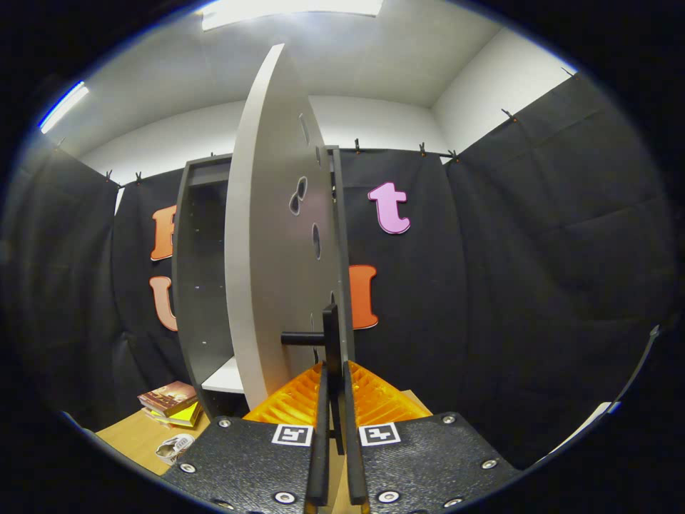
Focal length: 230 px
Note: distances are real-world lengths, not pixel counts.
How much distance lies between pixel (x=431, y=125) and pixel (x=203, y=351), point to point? 212.6 cm
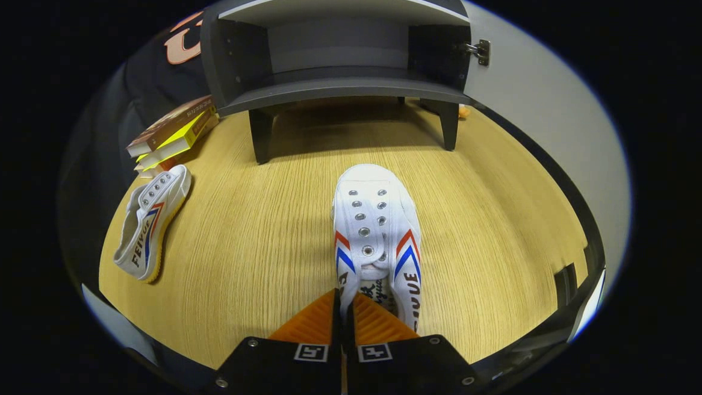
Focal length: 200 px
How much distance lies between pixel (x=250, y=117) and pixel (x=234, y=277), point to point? 24.2 cm
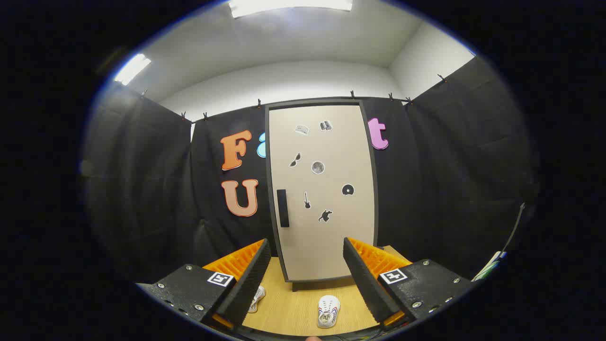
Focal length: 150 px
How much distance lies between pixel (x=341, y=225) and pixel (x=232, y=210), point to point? 83.6 cm
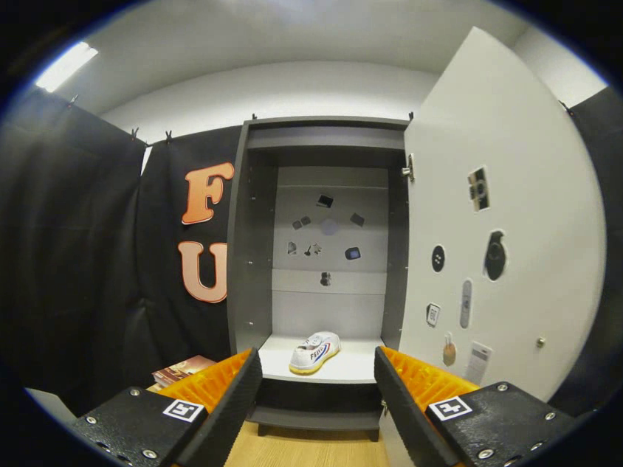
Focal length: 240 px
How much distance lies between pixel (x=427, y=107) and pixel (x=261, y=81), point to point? 157.6 cm
